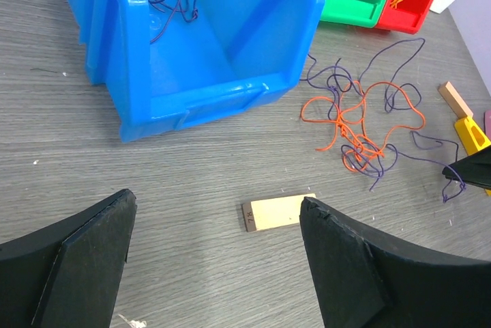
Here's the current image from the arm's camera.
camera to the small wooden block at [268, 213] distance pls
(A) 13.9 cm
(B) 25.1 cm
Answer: (B)
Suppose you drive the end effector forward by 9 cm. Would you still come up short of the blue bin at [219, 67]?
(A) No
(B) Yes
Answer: (B)
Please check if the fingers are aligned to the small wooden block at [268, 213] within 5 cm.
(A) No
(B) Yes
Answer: (A)
